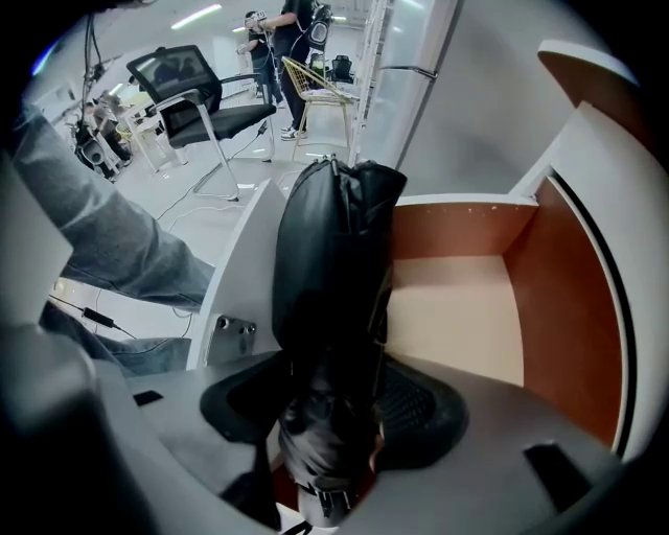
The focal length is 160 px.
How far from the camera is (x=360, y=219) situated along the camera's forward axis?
0.072 metres

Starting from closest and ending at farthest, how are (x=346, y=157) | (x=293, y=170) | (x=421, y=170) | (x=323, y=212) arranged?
(x=323, y=212)
(x=421, y=170)
(x=293, y=170)
(x=346, y=157)

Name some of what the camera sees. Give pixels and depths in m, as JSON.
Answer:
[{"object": "drawer", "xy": [461, 303], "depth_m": 0.158}, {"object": "umbrella", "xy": [335, 252], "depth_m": 0.072}]

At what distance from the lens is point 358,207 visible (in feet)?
0.237

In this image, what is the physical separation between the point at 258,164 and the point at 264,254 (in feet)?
4.258

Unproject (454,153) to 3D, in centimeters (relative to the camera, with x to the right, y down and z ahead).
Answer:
(34.8, -34.4, 32.1)

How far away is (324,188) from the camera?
0.072 meters

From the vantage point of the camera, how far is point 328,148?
119.6 cm

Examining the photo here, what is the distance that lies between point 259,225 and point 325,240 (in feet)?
0.249

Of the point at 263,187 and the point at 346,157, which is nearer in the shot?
the point at 263,187

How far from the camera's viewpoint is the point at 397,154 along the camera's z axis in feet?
1.196

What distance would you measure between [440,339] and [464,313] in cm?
4.3

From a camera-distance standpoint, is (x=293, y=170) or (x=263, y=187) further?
(x=293, y=170)

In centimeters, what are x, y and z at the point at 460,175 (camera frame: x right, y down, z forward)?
(41.0, -31.4, 37.7)

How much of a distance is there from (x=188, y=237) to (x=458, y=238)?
1144 millimetres

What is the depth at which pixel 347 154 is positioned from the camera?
1.189 meters

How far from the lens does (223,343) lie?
3.09 inches

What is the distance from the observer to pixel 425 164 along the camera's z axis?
1.234 feet
